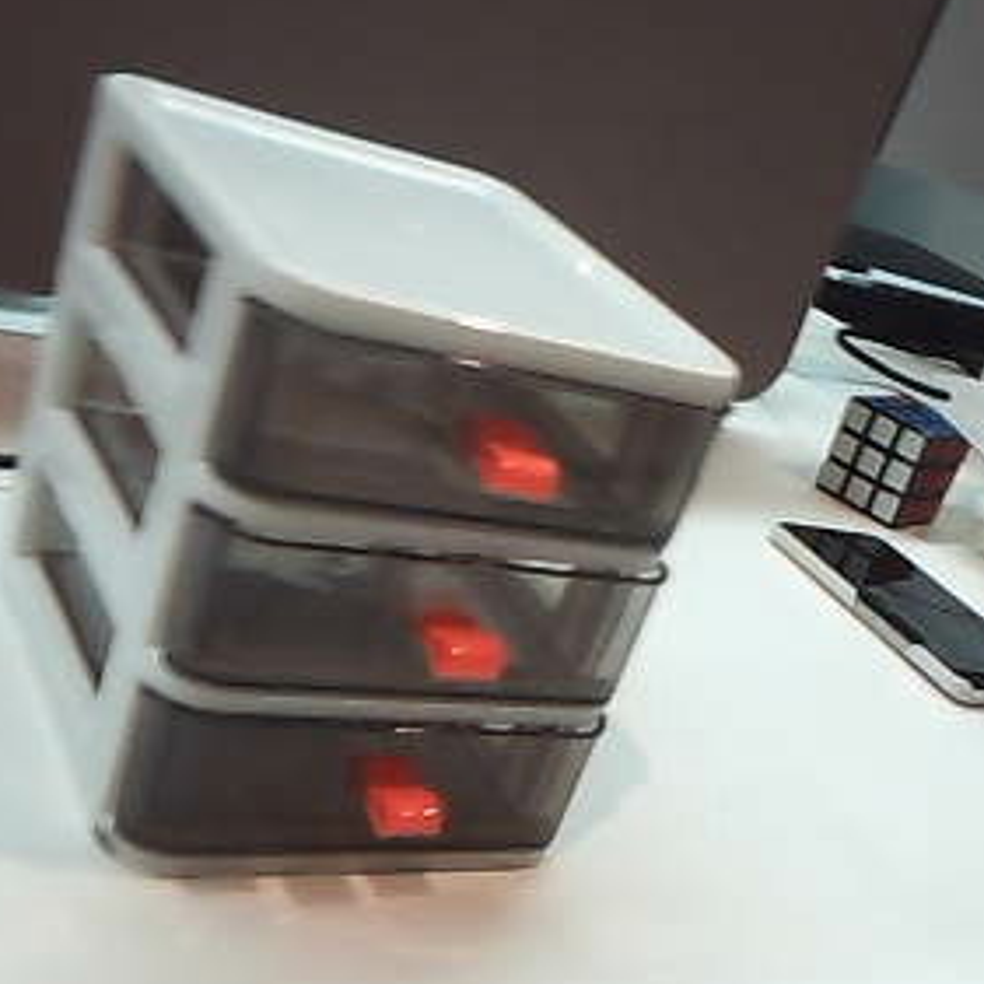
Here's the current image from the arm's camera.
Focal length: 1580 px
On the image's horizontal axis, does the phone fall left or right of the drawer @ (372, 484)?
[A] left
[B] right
[B] right
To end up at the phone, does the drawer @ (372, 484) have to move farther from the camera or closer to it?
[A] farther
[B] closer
[A] farther
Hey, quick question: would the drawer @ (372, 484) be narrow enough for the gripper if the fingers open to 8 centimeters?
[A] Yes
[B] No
[A] Yes
